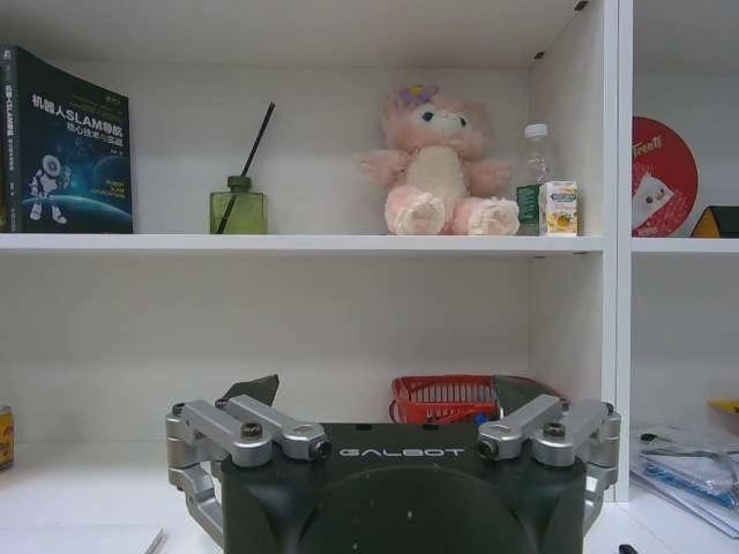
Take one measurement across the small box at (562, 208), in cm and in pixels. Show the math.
Actual size: about 4.9 cm
Opposite edges: (539, 208), (577, 208)
Size in pixels = 577 - 539 = 38 px
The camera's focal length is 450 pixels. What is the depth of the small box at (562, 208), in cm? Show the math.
Depth = focal length * actual size / size in pixels = 450 * 4.9 / 38 = 58.0 cm
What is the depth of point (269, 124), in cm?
79.5
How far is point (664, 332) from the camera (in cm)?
82.5
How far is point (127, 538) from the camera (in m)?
0.478
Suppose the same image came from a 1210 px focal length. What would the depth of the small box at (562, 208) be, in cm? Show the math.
Depth = focal length * actual size / size in pixels = 1210 * 4.9 / 38 = 156.0 cm
